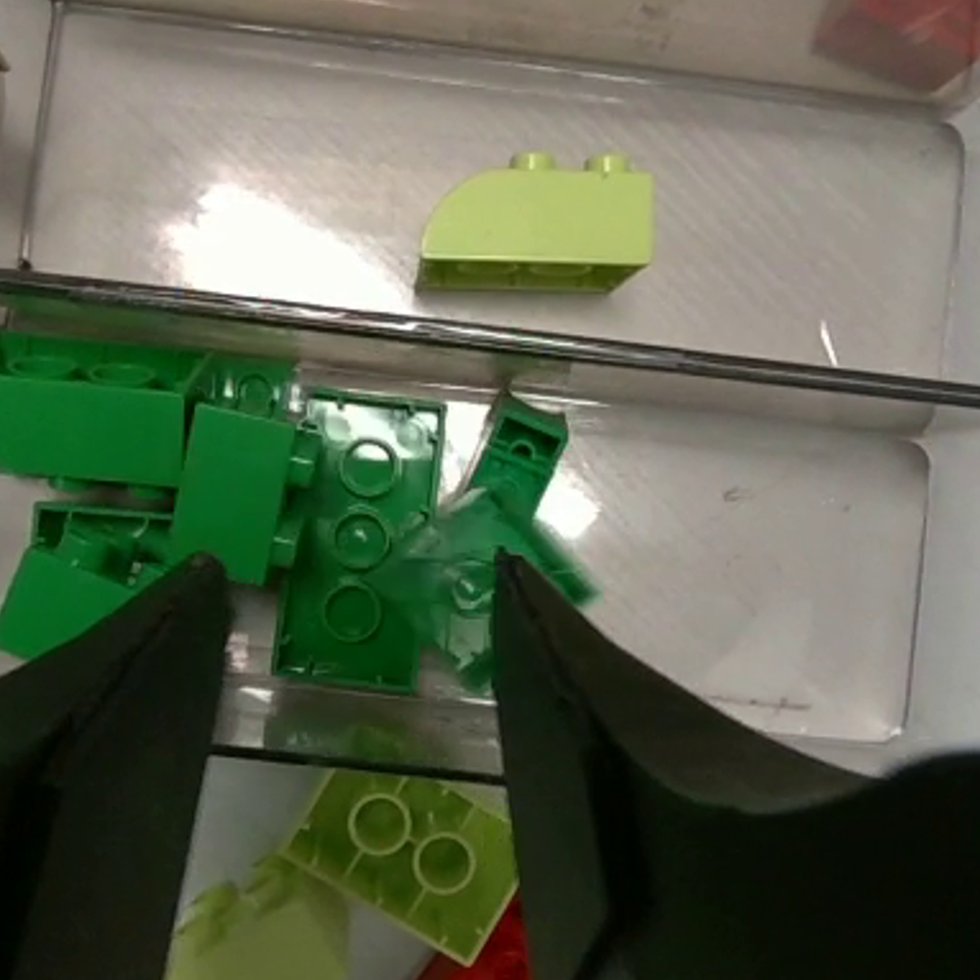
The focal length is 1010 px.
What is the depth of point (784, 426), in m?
0.239
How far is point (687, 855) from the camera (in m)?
0.052
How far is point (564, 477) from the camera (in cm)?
23.7
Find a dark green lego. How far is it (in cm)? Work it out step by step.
Position in the image: (374, 490)
Edge pixels: (344, 683), (374, 398)
Size in the image = √((374 - 344)² + (683 - 398)²) = 287 px
Physical size ≈ 6.3 cm
Depth = focal length × physical size / size in the image = 1010 × 6.3 / 287 = 22.2 cm
